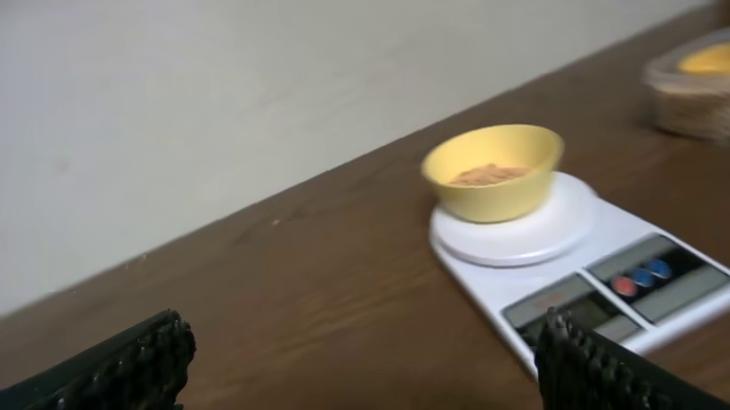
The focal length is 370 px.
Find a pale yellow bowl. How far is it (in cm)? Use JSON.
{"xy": [508, 146], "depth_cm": 37.4}
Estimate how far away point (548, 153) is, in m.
0.327
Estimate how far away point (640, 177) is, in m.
0.377
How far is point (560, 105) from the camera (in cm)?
58.0
